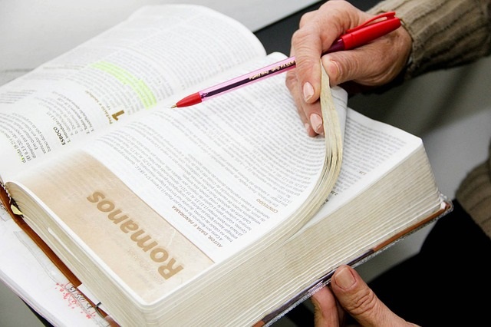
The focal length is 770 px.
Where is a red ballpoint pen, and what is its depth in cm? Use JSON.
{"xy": [288, 64], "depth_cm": 43.3}
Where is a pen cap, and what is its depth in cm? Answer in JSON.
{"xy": [370, 30], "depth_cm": 45.4}
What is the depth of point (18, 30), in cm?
48.0
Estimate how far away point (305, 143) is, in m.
0.41
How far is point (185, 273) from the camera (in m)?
0.35
